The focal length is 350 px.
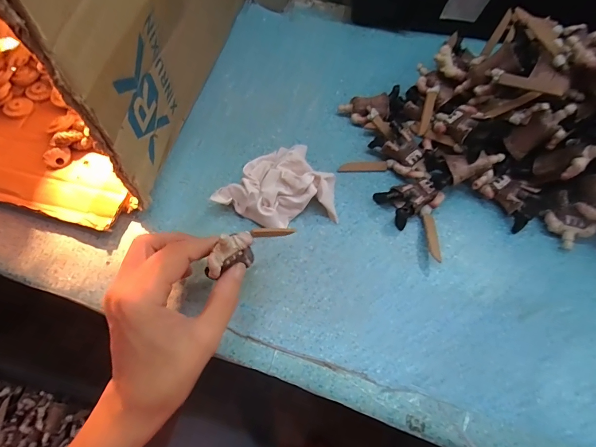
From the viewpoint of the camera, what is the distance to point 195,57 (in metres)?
0.340

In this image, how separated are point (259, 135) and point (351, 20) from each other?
0.690 ft

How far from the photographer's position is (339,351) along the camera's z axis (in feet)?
0.825

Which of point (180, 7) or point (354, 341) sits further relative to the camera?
point (180, 7)

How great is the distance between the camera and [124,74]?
225 mm

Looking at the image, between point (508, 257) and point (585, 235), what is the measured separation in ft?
0.204

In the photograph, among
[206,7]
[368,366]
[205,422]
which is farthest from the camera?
[205,422]

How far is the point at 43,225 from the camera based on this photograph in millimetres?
290

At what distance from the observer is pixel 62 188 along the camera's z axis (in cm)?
29.8

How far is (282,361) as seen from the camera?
0.810ft

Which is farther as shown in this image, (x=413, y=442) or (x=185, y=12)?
(x=413, y=442)

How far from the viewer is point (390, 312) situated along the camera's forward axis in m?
0.267

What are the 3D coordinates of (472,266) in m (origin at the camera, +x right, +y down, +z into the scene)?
(0.139, 0.035, 0.285)

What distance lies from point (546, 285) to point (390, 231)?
0.122 m

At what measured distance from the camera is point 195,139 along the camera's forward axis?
338 millimetres

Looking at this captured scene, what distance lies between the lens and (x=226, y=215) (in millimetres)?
303

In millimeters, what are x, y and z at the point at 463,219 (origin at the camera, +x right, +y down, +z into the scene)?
(141, -3, 306)

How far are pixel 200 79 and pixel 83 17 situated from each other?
187 mm

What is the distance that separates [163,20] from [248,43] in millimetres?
155

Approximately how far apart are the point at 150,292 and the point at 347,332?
146 millimetres

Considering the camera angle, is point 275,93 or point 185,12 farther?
point 275,93

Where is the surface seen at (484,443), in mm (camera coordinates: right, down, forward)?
(122, 144, 229)

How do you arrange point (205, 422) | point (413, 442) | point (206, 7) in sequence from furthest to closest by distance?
point (413, 442), point (205, 422), point (206, 7)
